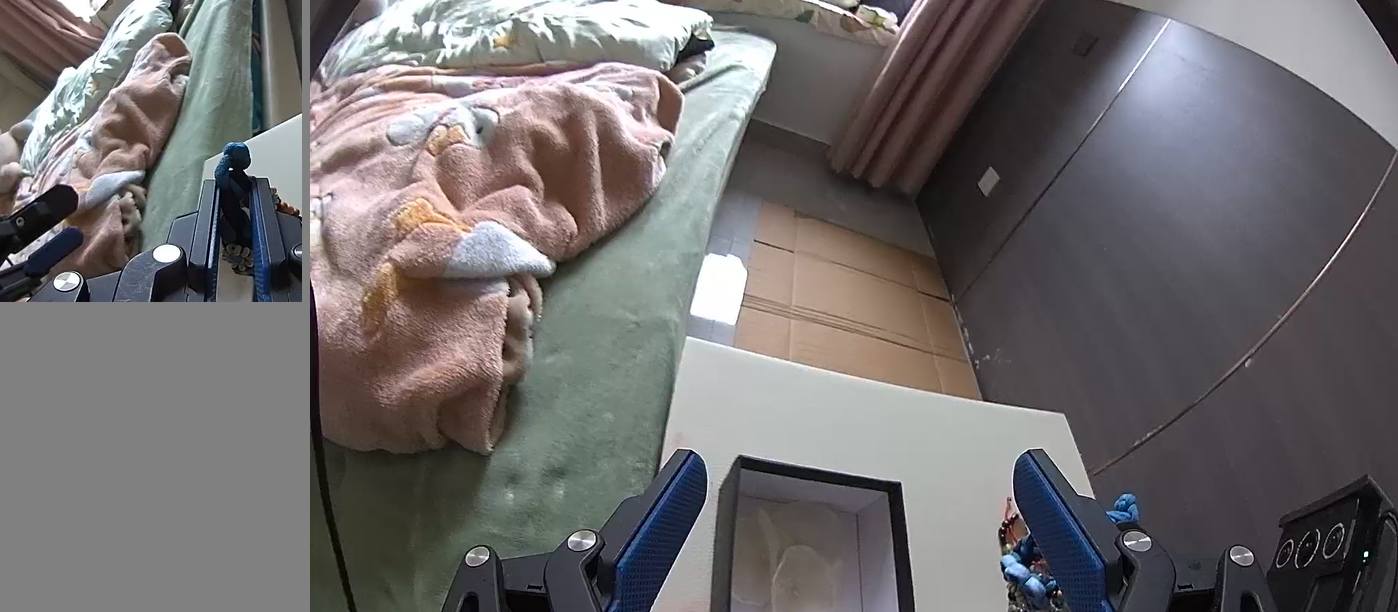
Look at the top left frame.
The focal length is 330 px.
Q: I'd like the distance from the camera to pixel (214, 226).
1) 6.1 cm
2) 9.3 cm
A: 2
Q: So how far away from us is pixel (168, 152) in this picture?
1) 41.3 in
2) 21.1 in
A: 2
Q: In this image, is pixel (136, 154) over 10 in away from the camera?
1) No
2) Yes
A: 2
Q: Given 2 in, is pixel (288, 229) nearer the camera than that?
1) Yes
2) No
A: 2
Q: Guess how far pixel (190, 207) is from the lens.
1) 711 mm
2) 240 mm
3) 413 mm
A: 3
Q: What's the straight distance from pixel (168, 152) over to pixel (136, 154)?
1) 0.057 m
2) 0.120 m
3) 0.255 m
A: 1
